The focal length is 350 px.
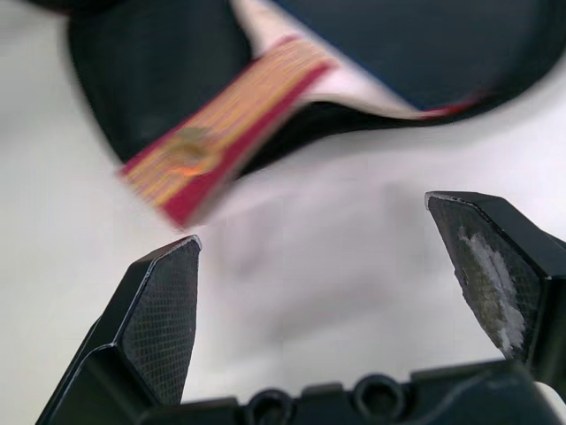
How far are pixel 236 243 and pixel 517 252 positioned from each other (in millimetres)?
92

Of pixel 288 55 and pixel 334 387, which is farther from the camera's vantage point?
pixel 288 55

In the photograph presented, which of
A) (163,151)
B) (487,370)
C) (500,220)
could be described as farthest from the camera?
(163,151)

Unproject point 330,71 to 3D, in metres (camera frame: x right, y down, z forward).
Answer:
(0.022, -0.061, 0.149)

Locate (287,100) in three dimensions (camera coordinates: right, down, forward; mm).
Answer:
(4, -46, 144)

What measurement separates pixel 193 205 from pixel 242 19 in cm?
9.4

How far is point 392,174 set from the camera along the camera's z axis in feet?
0.482

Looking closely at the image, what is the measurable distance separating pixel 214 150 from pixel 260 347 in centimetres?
7.6

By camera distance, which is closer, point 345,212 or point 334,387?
point 334,387

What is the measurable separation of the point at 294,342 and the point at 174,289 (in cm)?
5.9

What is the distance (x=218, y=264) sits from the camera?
129 mm

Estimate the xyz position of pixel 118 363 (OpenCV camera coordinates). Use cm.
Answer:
(-2.8, 2.7, 6.1)

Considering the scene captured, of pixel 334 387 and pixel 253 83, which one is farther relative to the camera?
pixel 253 83

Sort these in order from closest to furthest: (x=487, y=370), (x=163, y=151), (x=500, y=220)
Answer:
(x=487, y=370)
(x=500, y=220)
(x=163, y=151)

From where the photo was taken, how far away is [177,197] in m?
0.132

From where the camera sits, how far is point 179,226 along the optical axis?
0.426ft

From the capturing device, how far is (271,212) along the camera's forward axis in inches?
5.49

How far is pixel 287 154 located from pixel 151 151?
0.179 feet

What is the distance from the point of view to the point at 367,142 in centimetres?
15.0

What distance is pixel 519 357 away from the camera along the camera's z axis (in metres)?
0.068

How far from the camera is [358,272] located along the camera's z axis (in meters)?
0.135

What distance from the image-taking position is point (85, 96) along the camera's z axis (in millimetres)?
180

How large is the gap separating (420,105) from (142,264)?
13.1cm
